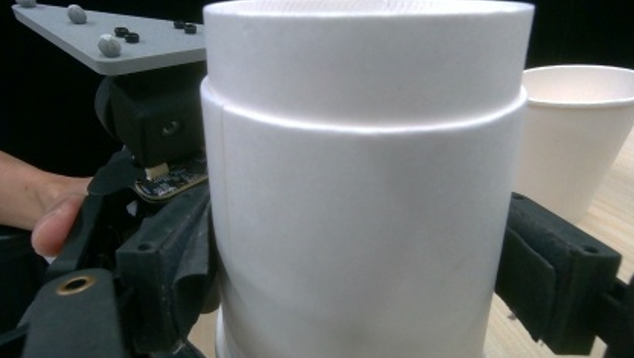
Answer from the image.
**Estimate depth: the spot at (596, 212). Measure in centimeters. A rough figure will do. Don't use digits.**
Twenty-eight centimetres

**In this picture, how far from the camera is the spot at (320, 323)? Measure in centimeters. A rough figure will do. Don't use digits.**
Six centimetres

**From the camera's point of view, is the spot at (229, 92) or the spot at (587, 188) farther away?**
The spot at (587, 188)

